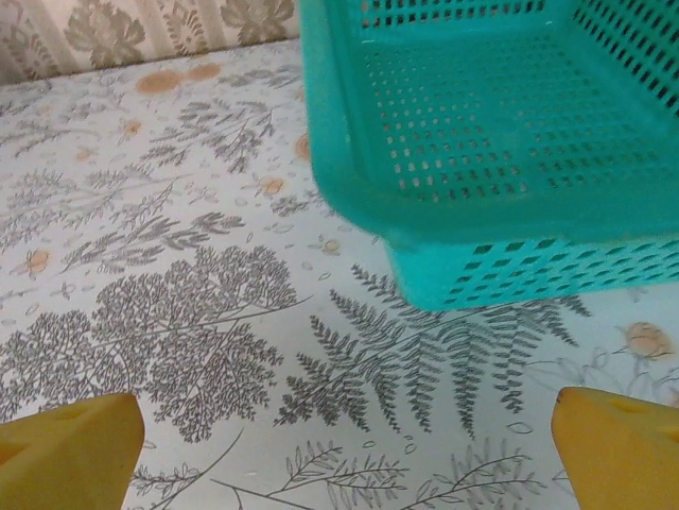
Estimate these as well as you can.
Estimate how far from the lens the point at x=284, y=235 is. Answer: It's 24.4 cm away.
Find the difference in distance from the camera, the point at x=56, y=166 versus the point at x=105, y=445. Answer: 21.8 cm, approximately.
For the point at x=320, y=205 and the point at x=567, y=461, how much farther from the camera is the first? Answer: The gap is 16.8 cm.
